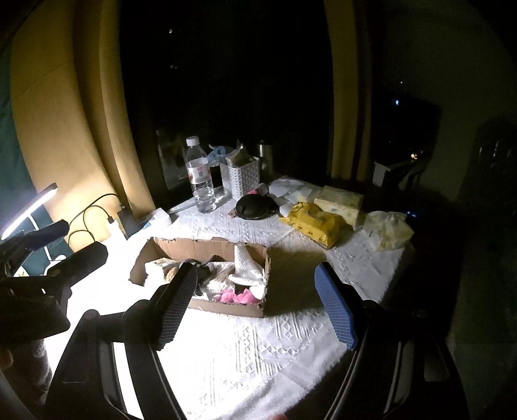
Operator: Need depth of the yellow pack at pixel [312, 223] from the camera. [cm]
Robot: The yellow pack at pixel [312, 223] sits about 44.7 centimetres away.
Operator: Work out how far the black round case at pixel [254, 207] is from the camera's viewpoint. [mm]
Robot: The depth is 528 millimetres.
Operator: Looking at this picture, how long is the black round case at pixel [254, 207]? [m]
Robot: Roughly 0.129 metres.
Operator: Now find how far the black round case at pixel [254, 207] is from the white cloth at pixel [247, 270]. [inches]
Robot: 8.0 inches or so.
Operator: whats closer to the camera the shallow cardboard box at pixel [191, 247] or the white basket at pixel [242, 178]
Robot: Going with the shallow cardboard box.
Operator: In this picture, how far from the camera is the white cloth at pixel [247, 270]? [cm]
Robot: Roughly 36.7 centimetres from the viewpoint.
